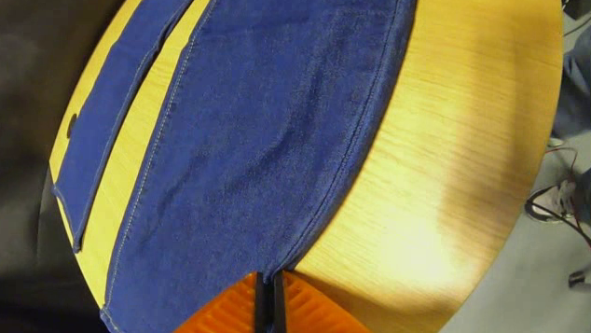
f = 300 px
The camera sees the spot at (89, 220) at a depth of 31.2 cm.
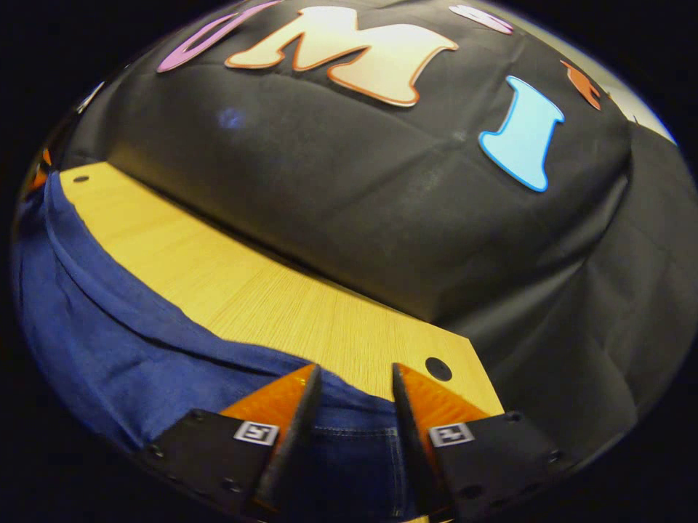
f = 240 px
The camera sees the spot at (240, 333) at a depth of 21.4 cm.
